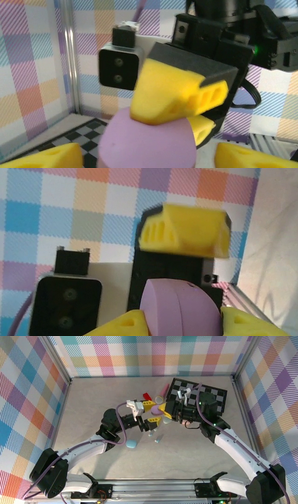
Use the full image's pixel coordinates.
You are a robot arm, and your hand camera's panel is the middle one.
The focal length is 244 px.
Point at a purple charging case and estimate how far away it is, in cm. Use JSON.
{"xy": [181, 322], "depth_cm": 7.4}
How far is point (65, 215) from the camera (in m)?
0.69
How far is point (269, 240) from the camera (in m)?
0.61
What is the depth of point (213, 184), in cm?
74.6
